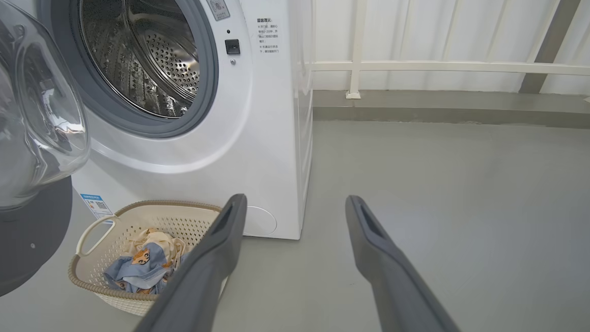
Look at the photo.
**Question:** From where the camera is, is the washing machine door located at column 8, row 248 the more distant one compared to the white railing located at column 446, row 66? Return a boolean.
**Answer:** false

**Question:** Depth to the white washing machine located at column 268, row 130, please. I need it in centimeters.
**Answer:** 44.2 centimeters

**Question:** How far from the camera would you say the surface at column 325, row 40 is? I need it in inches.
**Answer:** 44.2 inches

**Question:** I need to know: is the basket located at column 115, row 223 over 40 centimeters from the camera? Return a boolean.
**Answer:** true

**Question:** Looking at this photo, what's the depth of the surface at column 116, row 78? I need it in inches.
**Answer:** 20.6 inches

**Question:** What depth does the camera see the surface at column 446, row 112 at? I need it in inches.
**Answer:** 43.2 inches

